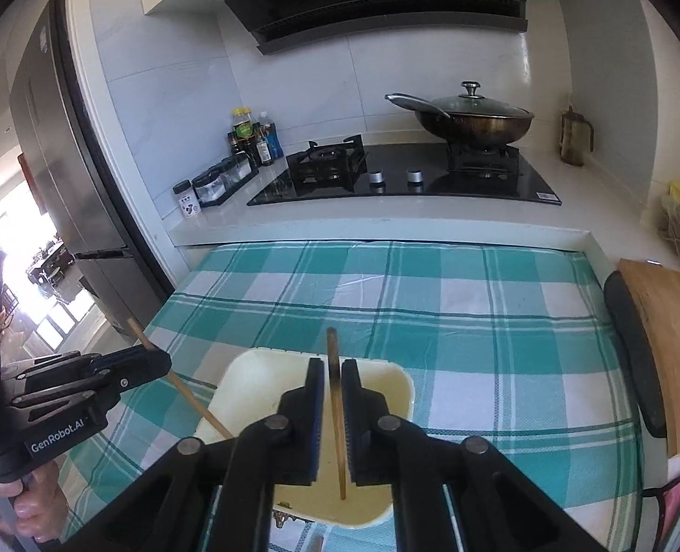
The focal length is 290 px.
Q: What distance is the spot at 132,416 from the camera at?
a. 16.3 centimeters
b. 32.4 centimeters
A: b.
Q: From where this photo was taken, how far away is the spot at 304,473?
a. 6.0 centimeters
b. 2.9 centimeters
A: a.
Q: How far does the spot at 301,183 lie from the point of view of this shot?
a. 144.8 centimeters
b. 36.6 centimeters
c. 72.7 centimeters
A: c.
